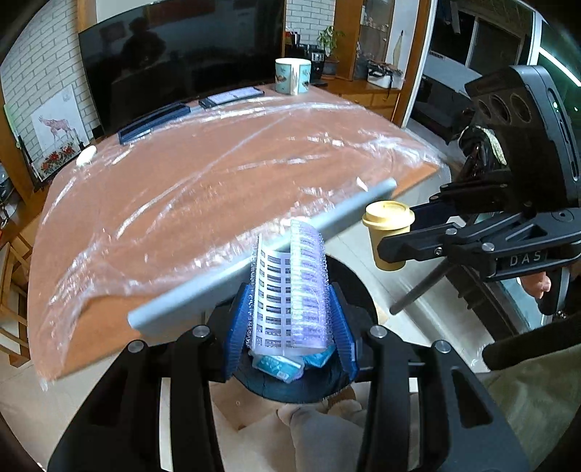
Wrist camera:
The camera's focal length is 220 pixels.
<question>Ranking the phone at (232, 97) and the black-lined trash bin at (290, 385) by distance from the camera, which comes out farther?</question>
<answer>phone</answer>
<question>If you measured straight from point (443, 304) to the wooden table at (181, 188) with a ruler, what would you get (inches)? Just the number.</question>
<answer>51.1</answer>
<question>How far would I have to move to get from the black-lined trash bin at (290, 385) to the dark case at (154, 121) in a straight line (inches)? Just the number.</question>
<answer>21.4</answer>
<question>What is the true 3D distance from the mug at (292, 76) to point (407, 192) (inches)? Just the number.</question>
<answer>14.2</answer>
